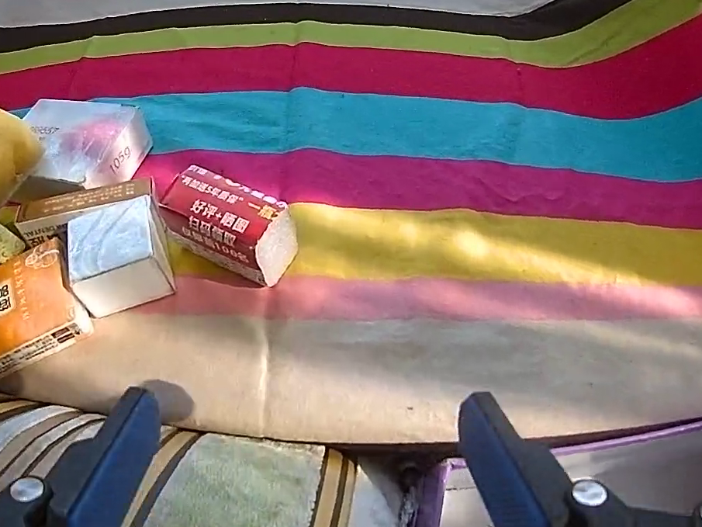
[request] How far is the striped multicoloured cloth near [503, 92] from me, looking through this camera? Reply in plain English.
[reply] Estimated at 31.7 cm.
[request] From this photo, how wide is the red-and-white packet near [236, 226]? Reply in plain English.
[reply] Around 3.7 cm, I'd say.
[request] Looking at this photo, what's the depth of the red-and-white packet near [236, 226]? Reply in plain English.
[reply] That's 19.6 cm.
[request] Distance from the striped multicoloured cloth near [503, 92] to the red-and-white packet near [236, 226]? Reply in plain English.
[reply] Roughly 23.9 cm.
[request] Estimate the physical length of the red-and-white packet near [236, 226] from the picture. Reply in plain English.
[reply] around 6.6 cm
